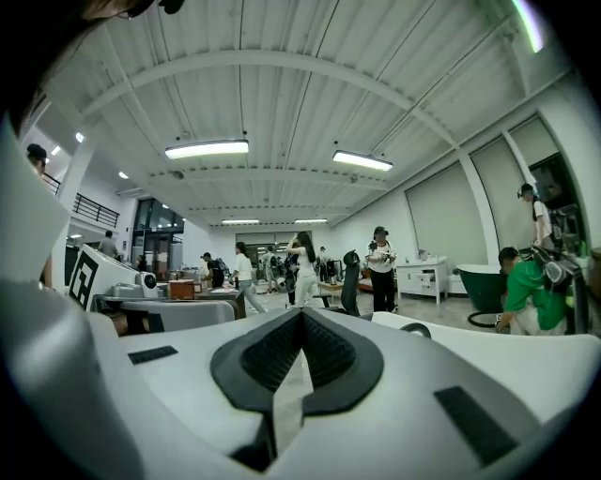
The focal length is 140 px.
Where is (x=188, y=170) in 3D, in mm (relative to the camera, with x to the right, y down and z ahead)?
(-2235, -1347, 2158)

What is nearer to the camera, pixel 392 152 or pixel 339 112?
pixel 339 112

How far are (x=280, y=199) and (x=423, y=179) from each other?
3735 millimetres

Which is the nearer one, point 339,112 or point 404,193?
point 339,112

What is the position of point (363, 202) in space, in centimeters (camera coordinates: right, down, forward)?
(199.4, -119.2, 438.2)

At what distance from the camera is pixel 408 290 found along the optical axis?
2524 mm

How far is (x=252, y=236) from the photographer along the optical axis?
483.4cm

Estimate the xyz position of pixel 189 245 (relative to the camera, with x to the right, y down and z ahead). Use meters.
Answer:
(-4.192, 0.221, 4.410)

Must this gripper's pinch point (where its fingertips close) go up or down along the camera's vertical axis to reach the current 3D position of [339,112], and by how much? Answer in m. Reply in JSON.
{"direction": "up", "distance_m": 1.750}

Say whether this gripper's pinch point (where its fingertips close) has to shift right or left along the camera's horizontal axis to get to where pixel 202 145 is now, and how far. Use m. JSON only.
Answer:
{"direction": "left", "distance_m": 1.273}

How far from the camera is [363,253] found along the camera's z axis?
469.5cm

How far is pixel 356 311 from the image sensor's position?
4.249ft

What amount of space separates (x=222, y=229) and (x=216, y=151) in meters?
3.727

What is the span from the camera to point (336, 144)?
211.7cm

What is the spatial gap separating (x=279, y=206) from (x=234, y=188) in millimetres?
1659

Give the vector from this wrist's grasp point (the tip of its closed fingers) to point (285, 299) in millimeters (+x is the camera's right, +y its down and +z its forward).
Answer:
(-551, 1810, 4050)

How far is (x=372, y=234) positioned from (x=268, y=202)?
11.303 feet

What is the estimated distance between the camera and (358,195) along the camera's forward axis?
411.4 centimetres

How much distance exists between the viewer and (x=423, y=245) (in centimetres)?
271.5

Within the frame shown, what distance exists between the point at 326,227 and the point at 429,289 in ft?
12.379

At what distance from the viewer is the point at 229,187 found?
10.031 feet

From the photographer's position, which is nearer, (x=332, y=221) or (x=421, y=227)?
(x=421, y=227)

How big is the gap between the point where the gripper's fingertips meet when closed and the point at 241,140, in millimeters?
2097

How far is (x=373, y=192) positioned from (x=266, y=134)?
339.5 cm

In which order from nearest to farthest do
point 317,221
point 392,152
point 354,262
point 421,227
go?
point 354,262
point 392,152
point 421,227
point 317,221

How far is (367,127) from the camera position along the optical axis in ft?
5.629

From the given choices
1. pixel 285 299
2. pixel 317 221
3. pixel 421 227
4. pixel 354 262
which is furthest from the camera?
pixel 317 221
